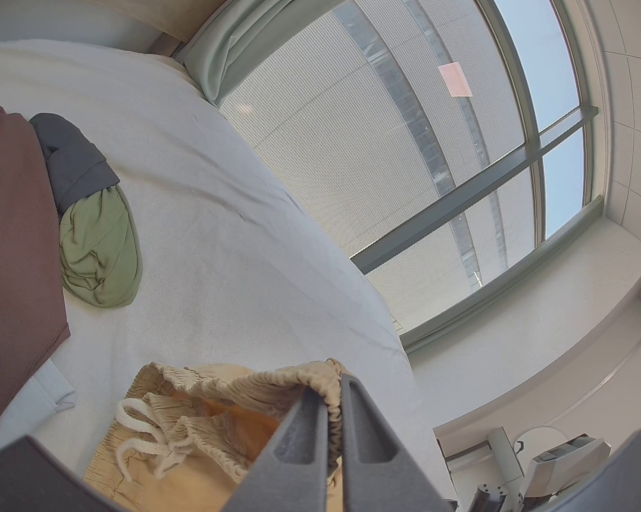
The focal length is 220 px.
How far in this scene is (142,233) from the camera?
0.875 feet

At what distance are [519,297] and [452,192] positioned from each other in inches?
46.96

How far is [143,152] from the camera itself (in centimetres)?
32.9

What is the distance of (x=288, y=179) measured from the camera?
4.027ft

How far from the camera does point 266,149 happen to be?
1.11 meters

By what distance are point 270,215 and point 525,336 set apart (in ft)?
6.89

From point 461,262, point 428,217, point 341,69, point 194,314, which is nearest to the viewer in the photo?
point 194,314

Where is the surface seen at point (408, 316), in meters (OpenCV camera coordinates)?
(0.792, 0.551, 1.895)

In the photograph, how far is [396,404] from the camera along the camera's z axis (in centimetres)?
66.1

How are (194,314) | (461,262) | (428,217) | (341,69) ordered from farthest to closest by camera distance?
(461,262), (428,217), (341,69), (194,314)

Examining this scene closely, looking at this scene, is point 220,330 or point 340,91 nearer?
point 220,330

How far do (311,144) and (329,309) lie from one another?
89.0 cm

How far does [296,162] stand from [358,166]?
35.6cm

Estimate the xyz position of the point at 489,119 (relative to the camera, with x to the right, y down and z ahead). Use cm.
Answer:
(108.5, -90.0, 108.4)

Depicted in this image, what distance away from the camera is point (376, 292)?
5.034ft

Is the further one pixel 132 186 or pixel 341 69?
pixel 341 69

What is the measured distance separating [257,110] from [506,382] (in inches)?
97.67

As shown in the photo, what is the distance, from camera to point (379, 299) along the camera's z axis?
149.4cm

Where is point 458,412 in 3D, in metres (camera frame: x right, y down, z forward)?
(1.098, 1.253, 1.353)

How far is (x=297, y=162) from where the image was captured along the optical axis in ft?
3.85

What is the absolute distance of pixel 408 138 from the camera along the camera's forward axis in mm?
1158

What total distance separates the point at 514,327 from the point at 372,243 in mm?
1449
